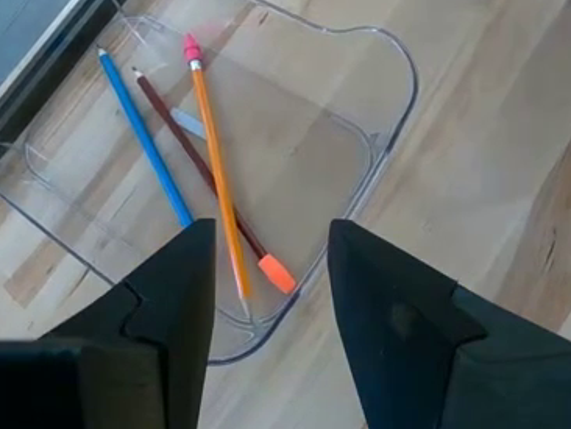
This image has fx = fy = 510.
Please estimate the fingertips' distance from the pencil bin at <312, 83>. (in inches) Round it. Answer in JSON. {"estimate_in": 10}
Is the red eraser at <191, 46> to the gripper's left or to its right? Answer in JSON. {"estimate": "left"}
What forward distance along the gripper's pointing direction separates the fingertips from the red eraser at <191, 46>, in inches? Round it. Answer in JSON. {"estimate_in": 11}
